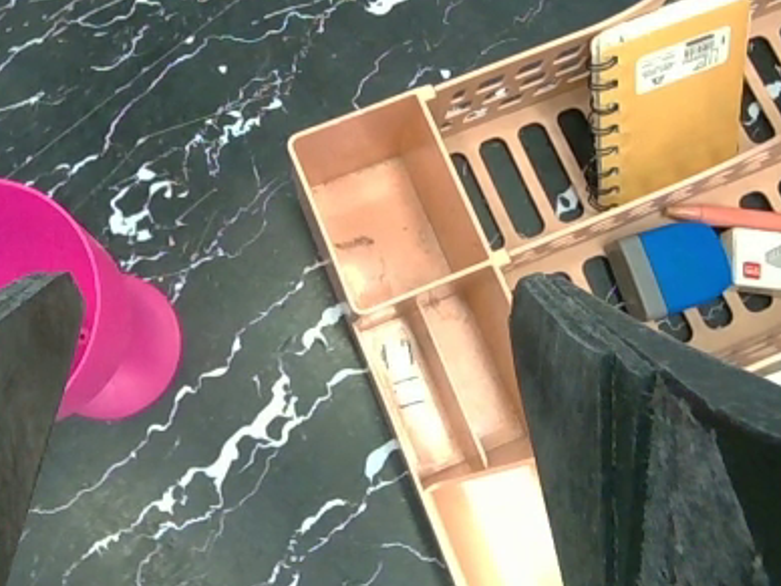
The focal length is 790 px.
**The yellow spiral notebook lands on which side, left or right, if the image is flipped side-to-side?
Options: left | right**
left

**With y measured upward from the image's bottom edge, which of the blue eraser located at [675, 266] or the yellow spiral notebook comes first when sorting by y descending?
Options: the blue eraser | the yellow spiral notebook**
the yellow spiral notebook

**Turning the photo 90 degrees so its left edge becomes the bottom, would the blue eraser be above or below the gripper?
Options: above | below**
above

